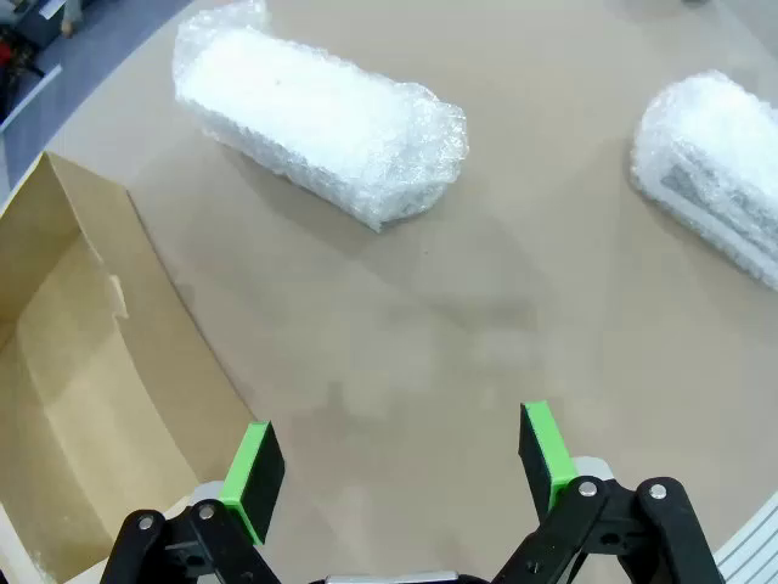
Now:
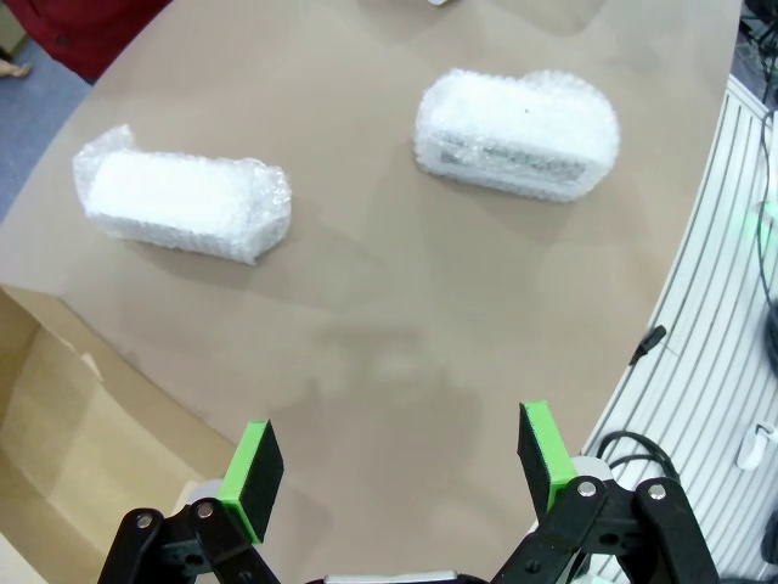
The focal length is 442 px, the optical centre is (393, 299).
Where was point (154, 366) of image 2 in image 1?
[209, 313]
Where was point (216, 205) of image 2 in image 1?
[352, 133]
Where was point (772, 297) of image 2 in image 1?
out of view
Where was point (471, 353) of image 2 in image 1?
[610, 443]
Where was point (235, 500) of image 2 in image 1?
on the gripper
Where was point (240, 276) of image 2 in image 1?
[354, 239]
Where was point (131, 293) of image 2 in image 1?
[211, 214]
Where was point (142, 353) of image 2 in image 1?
[200, 291]
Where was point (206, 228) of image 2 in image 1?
[326, 161]
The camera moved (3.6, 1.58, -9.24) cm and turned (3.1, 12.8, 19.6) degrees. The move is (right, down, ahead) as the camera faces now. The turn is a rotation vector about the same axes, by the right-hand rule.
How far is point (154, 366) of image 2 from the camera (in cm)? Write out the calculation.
Match in image 1: (209, 313)
Lens distortion: too large to triangulate
Depth ~ 33.0 cm
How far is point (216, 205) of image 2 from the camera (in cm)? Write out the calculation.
Match in image 1: (352, 133)
Lens distortion: too large to triangulate
Depth ~ 26.6 cm
